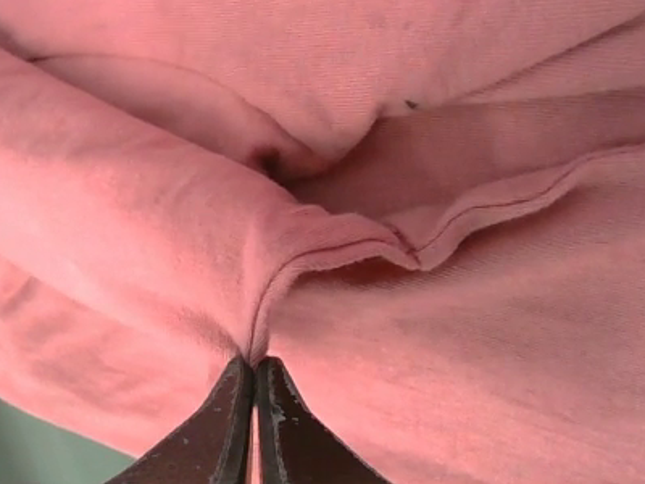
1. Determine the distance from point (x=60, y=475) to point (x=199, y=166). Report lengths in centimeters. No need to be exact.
~26 centimeters
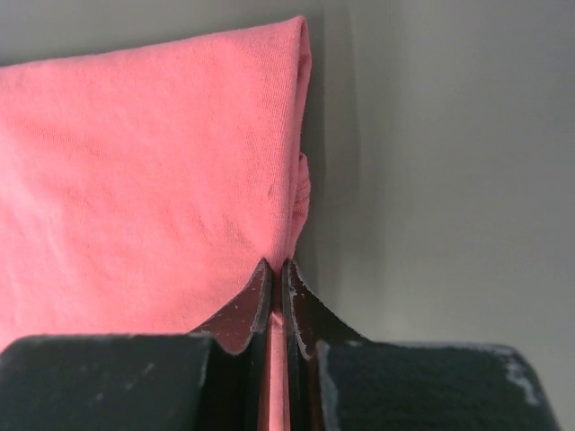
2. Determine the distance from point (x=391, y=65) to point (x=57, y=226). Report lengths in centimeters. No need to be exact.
~18 centimeters
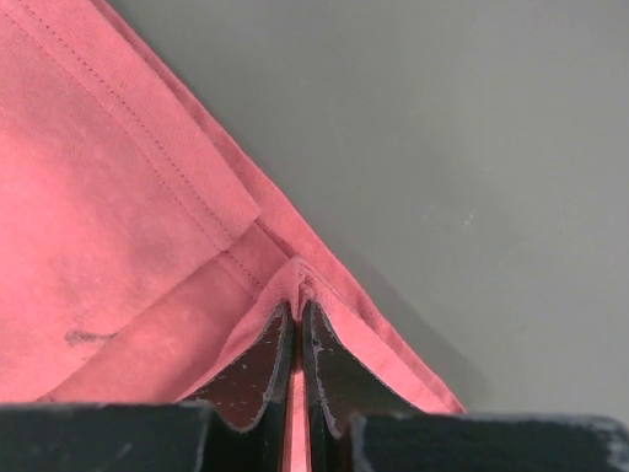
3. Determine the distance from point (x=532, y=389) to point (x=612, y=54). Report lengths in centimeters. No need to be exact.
~12 centimeters
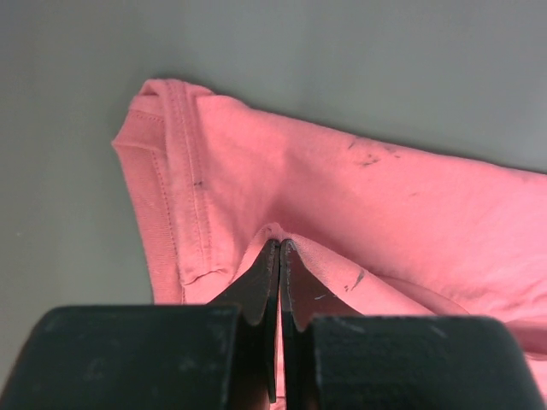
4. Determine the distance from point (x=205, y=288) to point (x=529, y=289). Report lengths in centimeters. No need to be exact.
~25 centimeters
